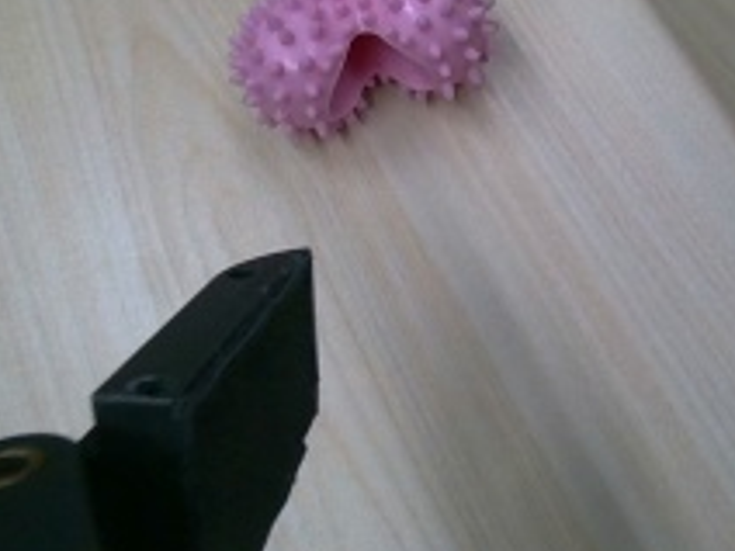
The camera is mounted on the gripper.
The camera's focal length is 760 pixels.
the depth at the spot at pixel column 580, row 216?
16 centimeters
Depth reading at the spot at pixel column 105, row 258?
19 centimeters
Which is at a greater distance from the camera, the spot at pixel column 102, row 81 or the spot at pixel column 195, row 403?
the spot at pixel column 102, row 81
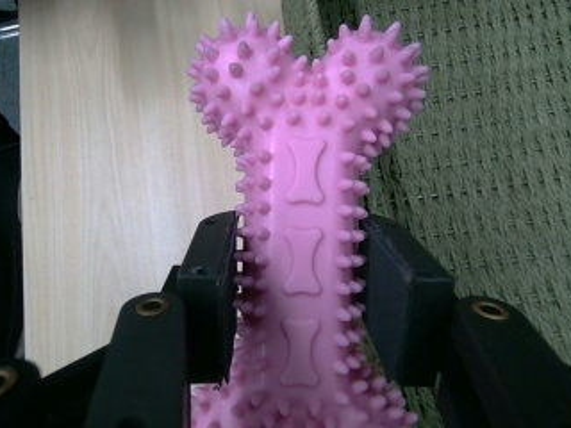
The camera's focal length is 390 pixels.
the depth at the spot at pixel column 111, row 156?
31 centimeters
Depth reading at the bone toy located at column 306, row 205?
7 centimeters
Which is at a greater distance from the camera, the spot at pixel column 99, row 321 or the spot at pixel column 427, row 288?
the spot at pixel column 99, row 321
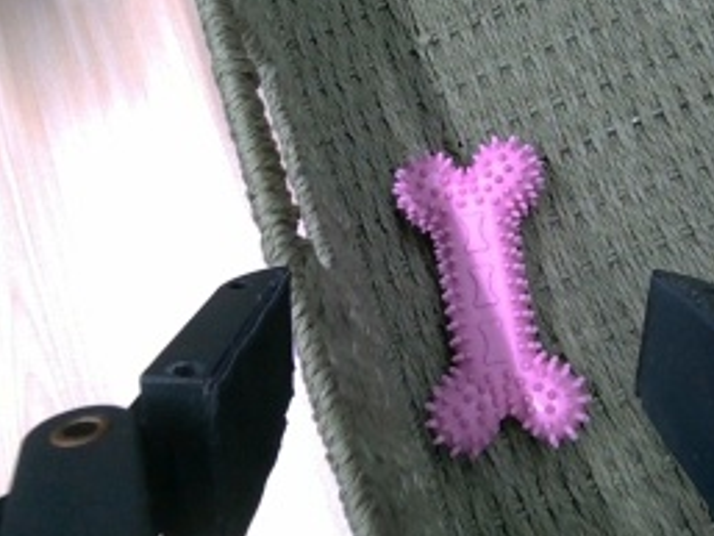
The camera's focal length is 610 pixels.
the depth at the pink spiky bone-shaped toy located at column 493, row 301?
21 centimeters
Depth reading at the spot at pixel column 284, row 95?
22 centimeters
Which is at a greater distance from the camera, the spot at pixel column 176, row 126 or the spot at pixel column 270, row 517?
the spot at pixel column 176, row 126
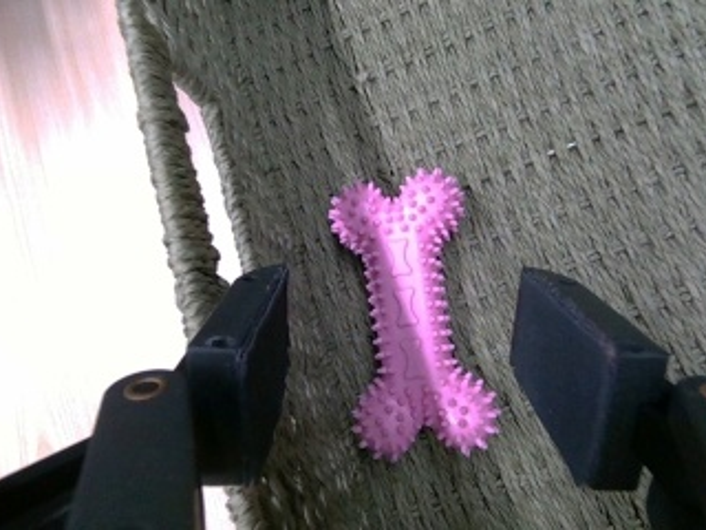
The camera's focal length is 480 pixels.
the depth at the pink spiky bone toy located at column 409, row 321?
19 centimeters
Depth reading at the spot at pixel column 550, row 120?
22 centimeters
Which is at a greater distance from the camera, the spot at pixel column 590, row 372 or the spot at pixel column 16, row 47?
the spot at pixel column 16, row 47
